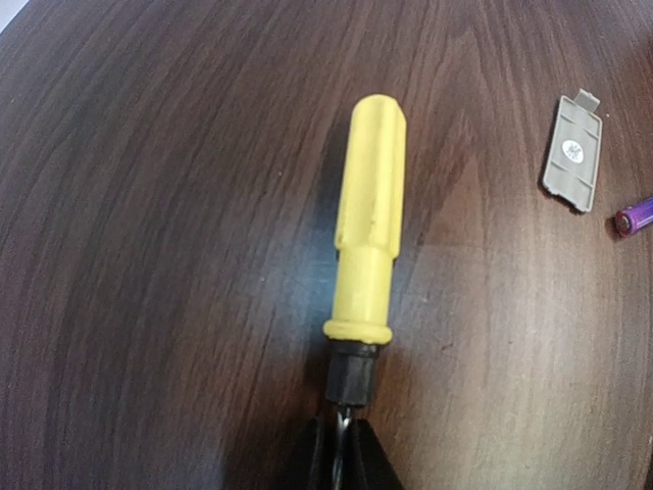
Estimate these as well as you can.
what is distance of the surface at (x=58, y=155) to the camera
12.9 cm
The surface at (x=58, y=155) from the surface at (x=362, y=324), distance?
16.6 cm
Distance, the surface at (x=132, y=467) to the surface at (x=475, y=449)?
11.9 cm
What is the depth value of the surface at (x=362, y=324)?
8.8 cm
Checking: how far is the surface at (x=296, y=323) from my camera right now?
10.5 cm
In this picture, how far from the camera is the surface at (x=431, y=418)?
9.6 cm
